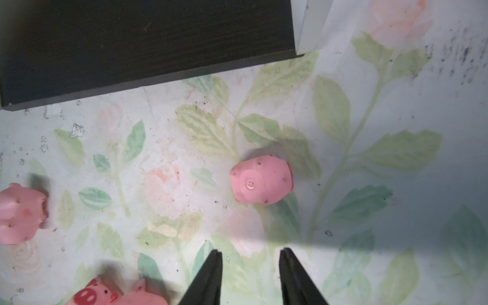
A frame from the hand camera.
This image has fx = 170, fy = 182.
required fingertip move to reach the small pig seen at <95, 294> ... Left: 13 cm; down: 7 cm; forward: 2 cm.
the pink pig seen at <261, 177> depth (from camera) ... 11 cm.
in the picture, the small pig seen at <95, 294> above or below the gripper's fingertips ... Below.
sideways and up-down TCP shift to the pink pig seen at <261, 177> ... Right: 1 cm; up: 3 cm.
